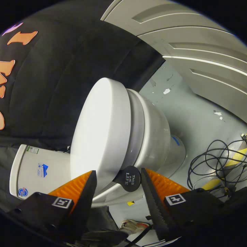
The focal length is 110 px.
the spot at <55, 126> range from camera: 101.9 cm
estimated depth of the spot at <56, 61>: 61.8 cm
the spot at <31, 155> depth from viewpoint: 41.4 cm
